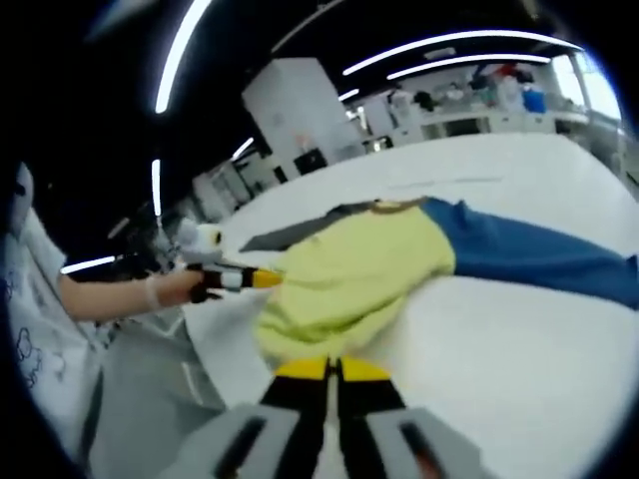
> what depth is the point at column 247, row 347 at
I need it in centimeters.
27.4 cm.
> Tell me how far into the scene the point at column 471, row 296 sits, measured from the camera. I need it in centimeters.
18.2 cm.
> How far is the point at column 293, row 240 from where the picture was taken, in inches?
20.0 in.
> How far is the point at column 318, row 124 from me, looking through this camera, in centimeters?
251.1 cm.
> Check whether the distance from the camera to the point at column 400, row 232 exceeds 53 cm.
No.
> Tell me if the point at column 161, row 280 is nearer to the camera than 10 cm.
No.
